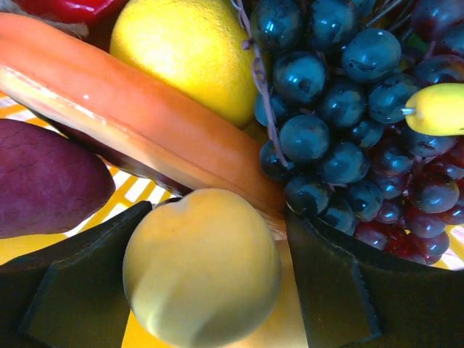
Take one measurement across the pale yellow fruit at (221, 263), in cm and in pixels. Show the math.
True span ≈ 5.4 cm
Edge pixels: (129, 302), (274, 241)
Span in the image = √((274 − 129)² + (302 − 241)²) = 157 px
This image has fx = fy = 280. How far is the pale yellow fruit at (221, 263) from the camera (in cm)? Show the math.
Depth = focal length × true span / span in the image = 280 × 5.4 / 157 = 9.6 cm
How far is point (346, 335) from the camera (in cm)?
7.5
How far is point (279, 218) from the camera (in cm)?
13.4
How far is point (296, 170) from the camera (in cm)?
11.4
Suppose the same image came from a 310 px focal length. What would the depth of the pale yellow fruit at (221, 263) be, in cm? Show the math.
Depth = focal length × true span / span in the image = 310 × 5.4 / 157 = 10.7 cm
